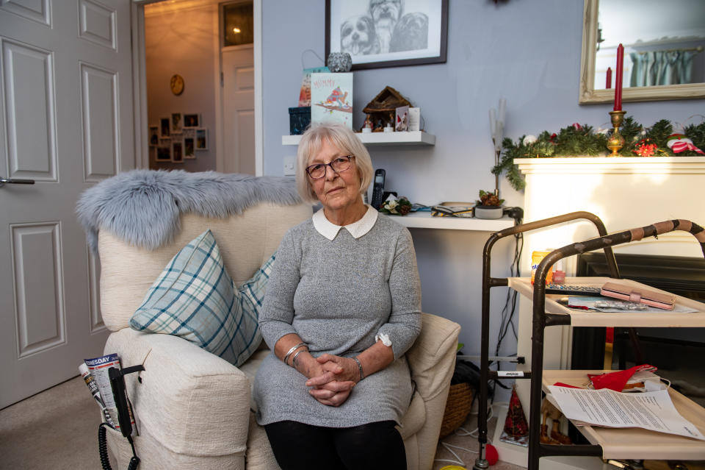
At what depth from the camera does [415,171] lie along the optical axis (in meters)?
2.21

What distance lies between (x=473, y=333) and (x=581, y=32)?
4.63 ft

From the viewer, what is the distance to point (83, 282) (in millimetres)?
2414

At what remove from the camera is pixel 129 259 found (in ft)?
4.72

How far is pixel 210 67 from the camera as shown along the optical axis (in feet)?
13.9

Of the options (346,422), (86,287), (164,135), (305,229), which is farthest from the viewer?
(164,135)

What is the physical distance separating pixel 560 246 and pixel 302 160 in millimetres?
1006

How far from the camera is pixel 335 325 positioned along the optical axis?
1325mm

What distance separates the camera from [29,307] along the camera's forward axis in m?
2.13

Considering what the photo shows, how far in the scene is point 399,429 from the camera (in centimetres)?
127

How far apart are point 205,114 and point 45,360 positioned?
2.77 m

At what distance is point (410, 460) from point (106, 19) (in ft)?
8.88

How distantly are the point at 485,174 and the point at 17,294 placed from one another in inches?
88.7

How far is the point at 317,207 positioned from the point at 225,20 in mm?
2797

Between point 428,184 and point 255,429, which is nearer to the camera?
point 255,429

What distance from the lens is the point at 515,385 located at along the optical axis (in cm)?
177

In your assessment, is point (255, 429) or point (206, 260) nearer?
point (255, 429)

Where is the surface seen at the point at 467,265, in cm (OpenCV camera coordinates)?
(56, 15, 216)

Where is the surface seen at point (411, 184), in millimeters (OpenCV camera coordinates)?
(293, -251, 2219)

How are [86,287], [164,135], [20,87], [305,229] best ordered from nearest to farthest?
[305,229] < [20,87] < [86,287] < [164,135]

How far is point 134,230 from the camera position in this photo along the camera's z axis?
1424 mm

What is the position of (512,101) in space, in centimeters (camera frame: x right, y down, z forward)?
(72, -60, 200)

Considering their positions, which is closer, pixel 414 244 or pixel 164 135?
pixel 414 244
